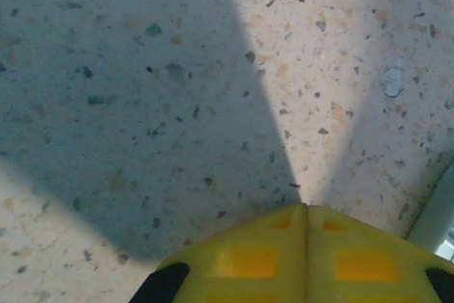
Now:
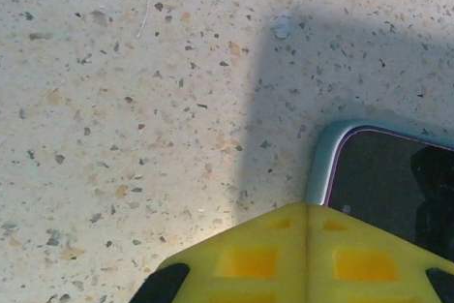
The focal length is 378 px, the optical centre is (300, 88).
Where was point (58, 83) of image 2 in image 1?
[123, 163]
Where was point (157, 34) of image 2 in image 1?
[246, 94]
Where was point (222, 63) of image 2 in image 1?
[321, 130]
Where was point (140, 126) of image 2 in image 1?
[221, 213]
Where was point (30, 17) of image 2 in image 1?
[89, 74]
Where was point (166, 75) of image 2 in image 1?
[254, 149]
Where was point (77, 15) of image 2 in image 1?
[149, 69]
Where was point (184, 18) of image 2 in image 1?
[280, 72]
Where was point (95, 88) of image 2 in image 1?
[168, 167]
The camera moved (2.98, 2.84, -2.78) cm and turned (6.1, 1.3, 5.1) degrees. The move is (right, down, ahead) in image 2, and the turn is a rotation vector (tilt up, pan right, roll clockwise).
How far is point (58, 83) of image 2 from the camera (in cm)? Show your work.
Match in image 1: (123, 163)
Lens distortion: small
Corrected for the turn = (123, 163) rotated by (-6.1, -1.3, -5.1) degrees = (116, 224)
Shift in y = 224 - 83 = 141 px
Pixels from centre = 224 - 88 = 136 px
Depth = (focal length * move down - pixels from centre * move ahead) / shift = (378 * 2.84 - 136 * (-2.78)) / 141 = (1073.52 - (-378.08)) / 141 = 1451.6 / 141 = 10.3 cm
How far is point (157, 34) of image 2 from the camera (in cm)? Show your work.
Match in image 1: (246, 94)
Lens distortion: small
Corrected for the turn = (246, 94) rotated by (-6.1, -1.3, -5.1) degrees = (239, 140)
Shift in y = 140 - 34 = 106 px
Pixels from centre = 140 - 88 = 52 px
Depth = (focal length * move down - pixels from centre * move ahead) / shift = (378 * 2.84 - 52 * (-2.78)) / 106 = (1073.52 - (-144.56)) / 106 = 1218.08 / 106 = 11.5 cm
